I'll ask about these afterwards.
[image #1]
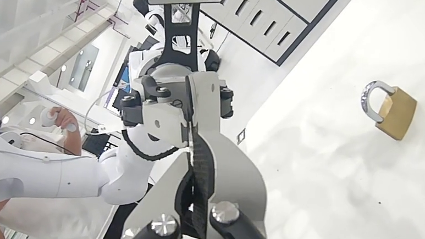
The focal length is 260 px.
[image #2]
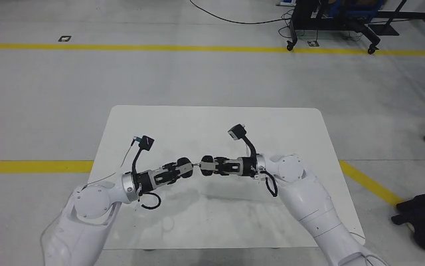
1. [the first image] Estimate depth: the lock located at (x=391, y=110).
9.9 inches
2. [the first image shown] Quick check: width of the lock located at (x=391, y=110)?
1.8 inches
